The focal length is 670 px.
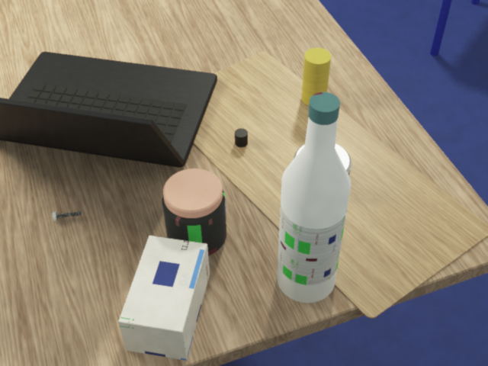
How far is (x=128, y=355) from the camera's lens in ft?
2.632

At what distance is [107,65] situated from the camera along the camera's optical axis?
1163mm

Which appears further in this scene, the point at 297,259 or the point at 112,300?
the point at 112,300

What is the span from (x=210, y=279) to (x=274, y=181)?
19.4 cm

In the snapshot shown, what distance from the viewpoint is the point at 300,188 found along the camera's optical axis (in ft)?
2.325

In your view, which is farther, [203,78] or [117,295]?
[203,78]

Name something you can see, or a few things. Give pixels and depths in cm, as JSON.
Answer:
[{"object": "cap", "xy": [241, 137], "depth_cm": 102.3}, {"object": "jar", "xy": [195, 208], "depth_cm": 82.9}]

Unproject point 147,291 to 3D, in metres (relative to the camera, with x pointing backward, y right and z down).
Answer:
(-0.784, -0.113, 0.128)

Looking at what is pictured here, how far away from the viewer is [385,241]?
0.913 meters

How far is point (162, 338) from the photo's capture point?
76.8 centimetres

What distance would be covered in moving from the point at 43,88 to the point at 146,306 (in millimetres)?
514

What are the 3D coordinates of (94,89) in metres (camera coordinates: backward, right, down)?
(-1.119, -0.251, -0.157)

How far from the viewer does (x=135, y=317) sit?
0.761 m

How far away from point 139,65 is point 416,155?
19.43 inches

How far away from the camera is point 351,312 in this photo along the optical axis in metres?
0.847

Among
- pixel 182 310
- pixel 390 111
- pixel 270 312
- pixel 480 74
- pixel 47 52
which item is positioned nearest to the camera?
pixel 182 310

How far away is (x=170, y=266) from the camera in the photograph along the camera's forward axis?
0.808 m

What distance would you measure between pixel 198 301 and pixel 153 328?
0.087 meters
